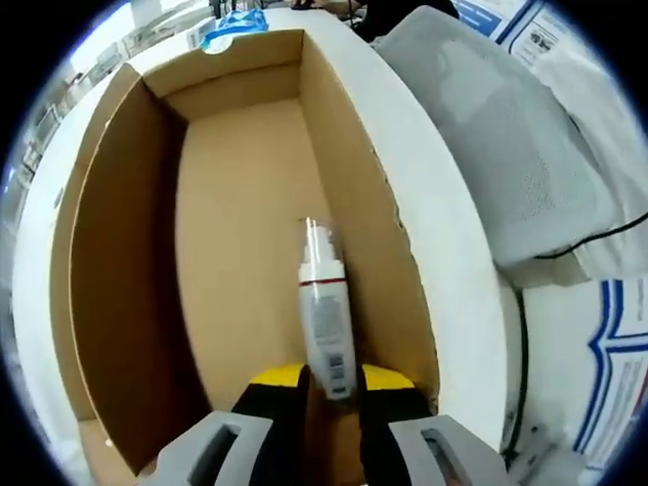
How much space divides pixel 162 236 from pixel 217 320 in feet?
0.270

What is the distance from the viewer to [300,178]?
6.43 inches

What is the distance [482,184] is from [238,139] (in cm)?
26.1

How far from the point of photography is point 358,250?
11.7 cm

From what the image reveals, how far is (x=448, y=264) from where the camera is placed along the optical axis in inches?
6.49

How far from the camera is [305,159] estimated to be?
0.555 feet

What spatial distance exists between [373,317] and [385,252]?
0.043 metres

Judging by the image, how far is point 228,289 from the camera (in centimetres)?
13.6

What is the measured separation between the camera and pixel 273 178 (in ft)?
0.530

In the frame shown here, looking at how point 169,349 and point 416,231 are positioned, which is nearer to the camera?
point 169,349

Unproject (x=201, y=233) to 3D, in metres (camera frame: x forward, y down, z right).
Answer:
(0.145, -0.009, -0.093)

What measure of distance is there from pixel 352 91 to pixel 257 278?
0.780ft

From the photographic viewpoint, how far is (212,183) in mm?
157

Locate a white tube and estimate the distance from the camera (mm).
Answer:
[326,322], 105 mm

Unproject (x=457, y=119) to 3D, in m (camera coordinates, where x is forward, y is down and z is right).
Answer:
(0.206, -0.166, 0.168)

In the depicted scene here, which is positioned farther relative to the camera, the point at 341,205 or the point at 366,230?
the point at 341,205

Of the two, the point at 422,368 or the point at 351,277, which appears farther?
the point at 351,277

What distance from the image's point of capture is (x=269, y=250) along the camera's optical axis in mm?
146
